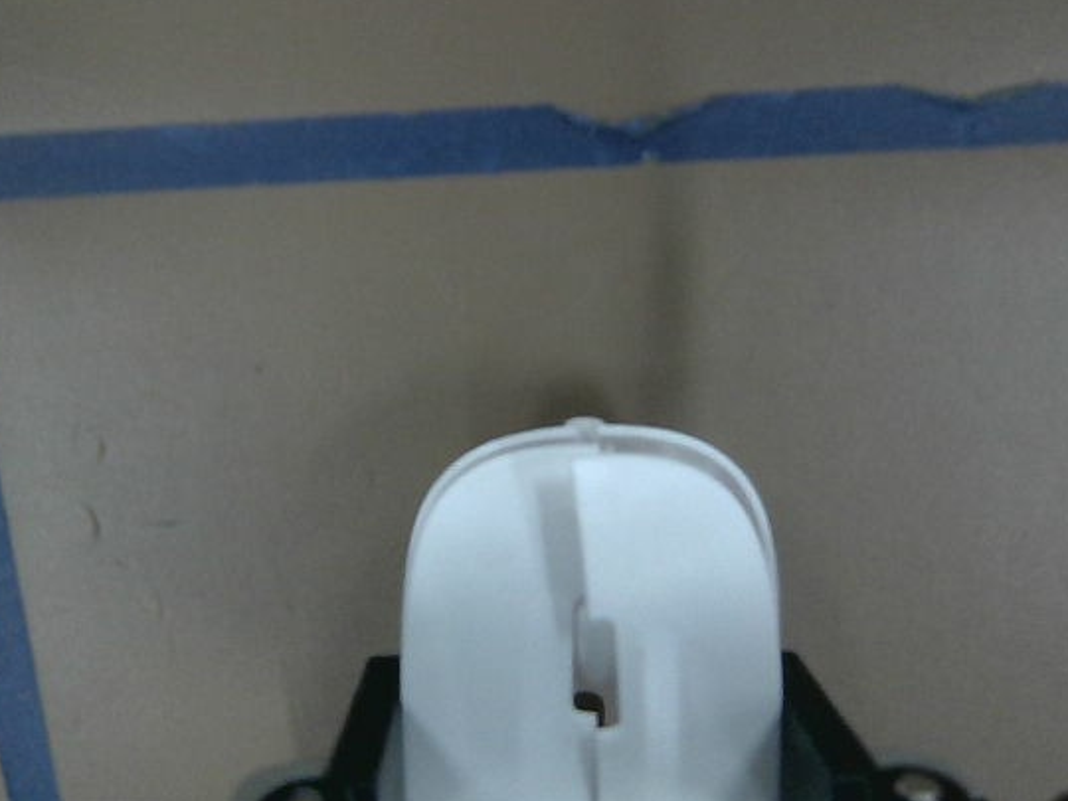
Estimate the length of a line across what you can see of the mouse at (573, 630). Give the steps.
Physical size ≈ 5.8 cm
Endpoints: (402, 630), (780, 630)
Size in the image = 780 − 402 = 378 px
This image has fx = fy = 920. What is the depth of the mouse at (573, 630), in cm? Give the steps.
Distance from the camera = focal length × physical size ÷ size in the image = 920 × 5.8 ÷ 378 = 14.1 cm
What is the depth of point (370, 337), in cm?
15.2
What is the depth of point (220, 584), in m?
0.162
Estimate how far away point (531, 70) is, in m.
0.142
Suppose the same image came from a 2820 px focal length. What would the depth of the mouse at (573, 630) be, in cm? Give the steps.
Distance from the camera = focal length × physical size ÷ size in the image = 2820 × 5.8 ÷ 378 = 43.3 cm
